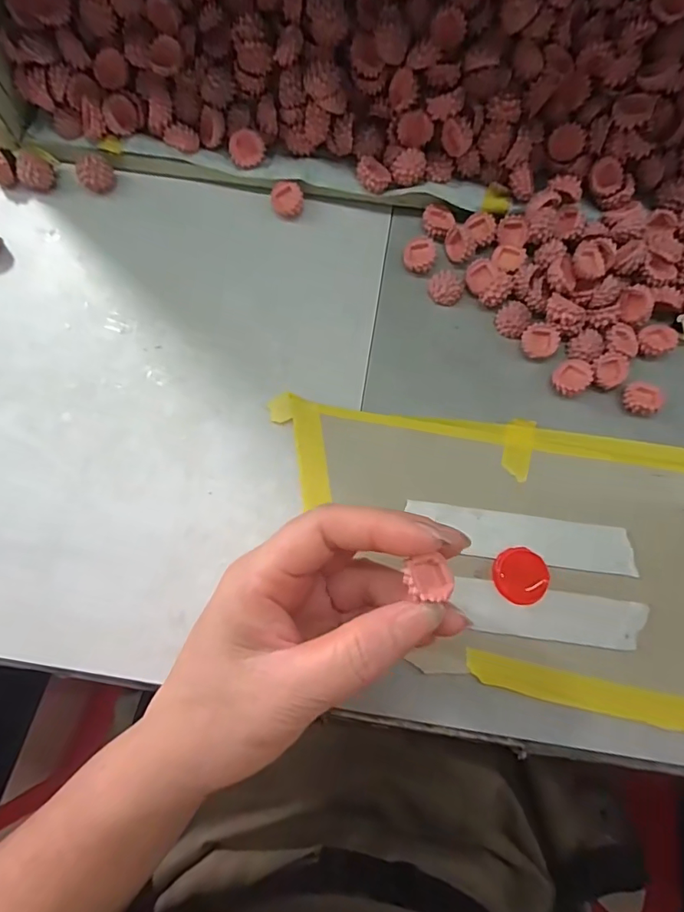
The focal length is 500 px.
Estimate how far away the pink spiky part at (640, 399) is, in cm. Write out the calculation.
Endpoints: (621, 399), (664, 399)
True span: about 2.4 cm
Span in the image = 664 - 621 = 43 px
Distance from the camera = focal length * true span / span in the image = 500 * 2.4 / 43 = 27.9 cm
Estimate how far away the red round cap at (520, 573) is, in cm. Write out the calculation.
Endpoints: (521, 546), (521, 606)
True span: about 3.0 cm
Span in the image = 606 - 546 = 60 px
Distance from the camera = focal length * true span / span in the image = 500 * 3.0 / 60 = 25.0 cm
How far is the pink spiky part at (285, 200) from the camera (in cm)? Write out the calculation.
Endpoints: (287, 180), (287, 220)
True span: about 2.4 cm
Span in the image = 220 - 180 = 40 px
Distance from the camera = focal length * true span / span in the image = 500 * 2.4 / 40 = 30.0 cm
